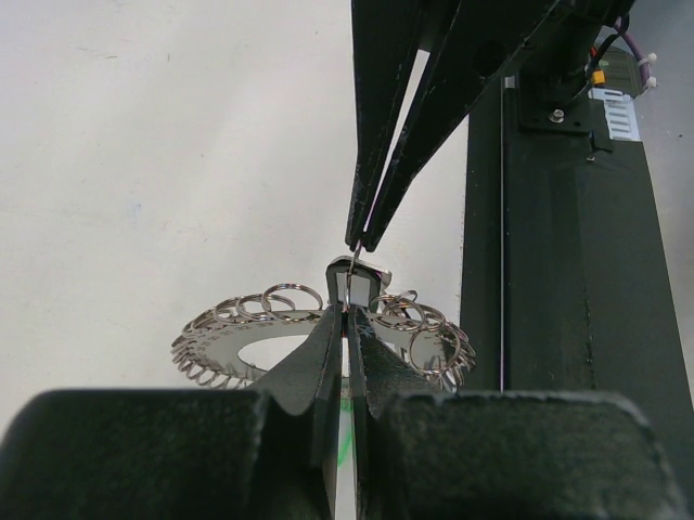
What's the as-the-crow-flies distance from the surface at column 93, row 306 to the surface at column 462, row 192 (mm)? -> About 339 millimetres
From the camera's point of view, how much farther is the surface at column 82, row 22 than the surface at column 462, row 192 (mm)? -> About 128 millimetres
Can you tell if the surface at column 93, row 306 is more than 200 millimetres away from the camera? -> Yes
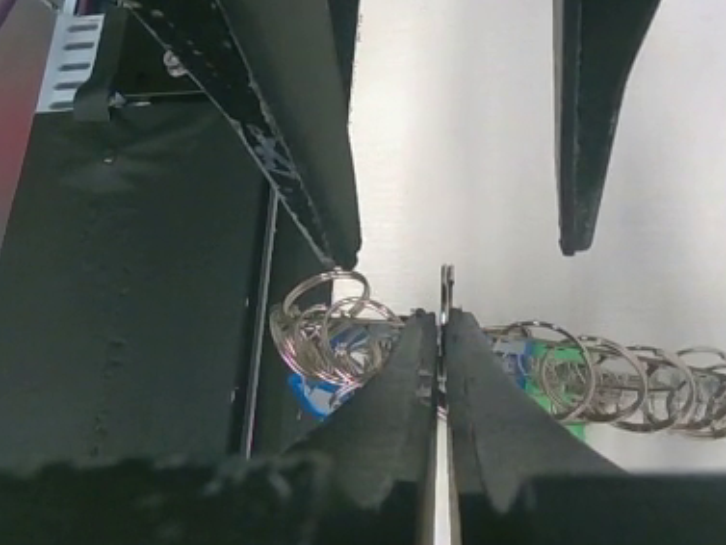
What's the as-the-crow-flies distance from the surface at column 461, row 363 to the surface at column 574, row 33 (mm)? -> About 51 millimetres
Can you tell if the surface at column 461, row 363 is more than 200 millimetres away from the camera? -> No
